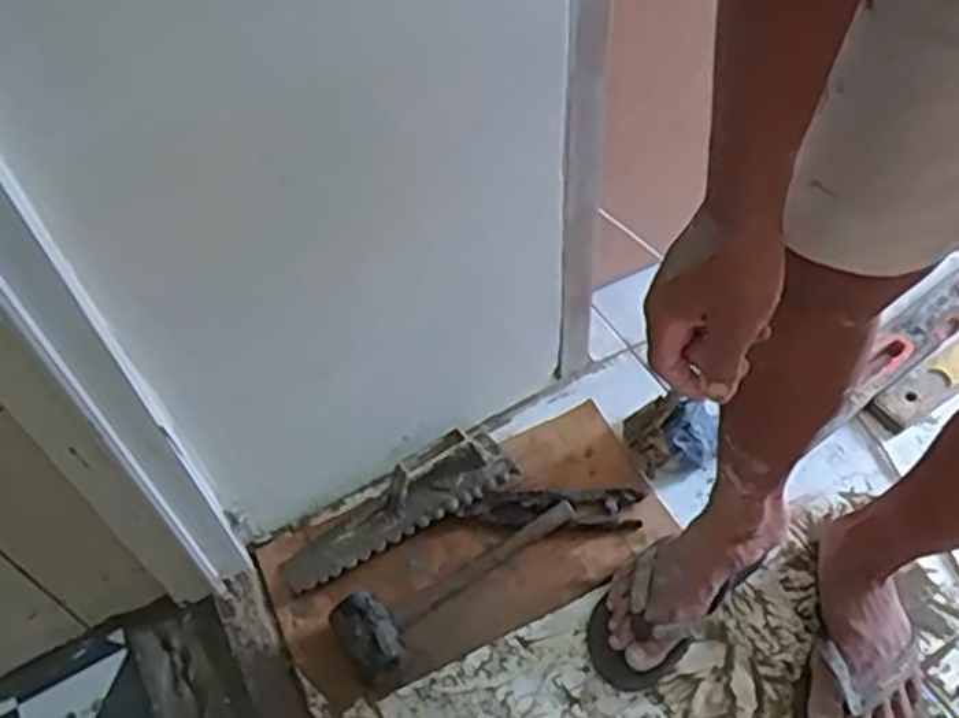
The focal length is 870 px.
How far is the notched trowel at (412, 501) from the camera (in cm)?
101.5
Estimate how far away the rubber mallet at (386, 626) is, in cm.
95.8
